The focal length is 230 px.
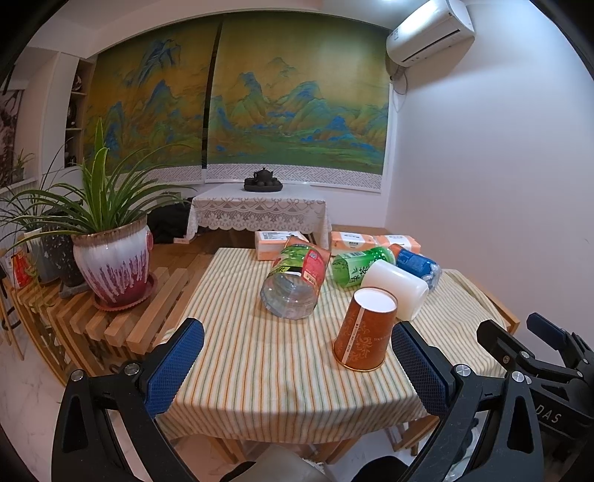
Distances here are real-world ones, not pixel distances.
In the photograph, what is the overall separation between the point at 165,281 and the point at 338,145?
1680 millimetres

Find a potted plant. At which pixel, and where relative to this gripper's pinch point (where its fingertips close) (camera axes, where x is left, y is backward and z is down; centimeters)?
[111, 260], offset (28.5, -13.2, -2.3)

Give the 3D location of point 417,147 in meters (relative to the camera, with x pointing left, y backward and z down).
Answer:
(-0.872, -1.379, -0.770)

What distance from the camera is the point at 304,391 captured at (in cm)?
21.4

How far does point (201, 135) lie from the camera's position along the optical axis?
5.065 feet

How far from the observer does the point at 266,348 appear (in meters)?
0.272

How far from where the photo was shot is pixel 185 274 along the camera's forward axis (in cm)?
47.0

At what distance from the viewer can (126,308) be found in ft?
1.053

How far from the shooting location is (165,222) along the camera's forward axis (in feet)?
4.200

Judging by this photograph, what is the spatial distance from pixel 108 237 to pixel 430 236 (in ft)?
5.131

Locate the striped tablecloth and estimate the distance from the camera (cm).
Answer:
(260, 356), 25.7 cm

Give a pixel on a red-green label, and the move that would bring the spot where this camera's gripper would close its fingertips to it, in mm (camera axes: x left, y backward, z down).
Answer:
(313,264), offset (-23, -207, -16)

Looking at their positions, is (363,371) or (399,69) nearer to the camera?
(363,371)

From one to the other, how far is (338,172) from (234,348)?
1.755m

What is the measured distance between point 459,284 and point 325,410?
1.617 ft

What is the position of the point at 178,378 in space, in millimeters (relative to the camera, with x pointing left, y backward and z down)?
(51, -76, 53)

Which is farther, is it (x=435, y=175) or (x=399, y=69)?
(x=399, y=69)

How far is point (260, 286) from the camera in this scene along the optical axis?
16.01 inches

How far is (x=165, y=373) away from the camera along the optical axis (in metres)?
0.067

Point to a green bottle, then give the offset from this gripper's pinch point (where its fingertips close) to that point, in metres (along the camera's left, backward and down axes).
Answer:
[356, 265], offset (-0.106, -0.274, -0.011)

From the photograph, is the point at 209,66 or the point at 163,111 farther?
the point at 163,111

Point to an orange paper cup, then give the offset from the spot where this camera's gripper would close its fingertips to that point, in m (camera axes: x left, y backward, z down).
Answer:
(366, 330), offset (-0.073, -0.097, 0.049)
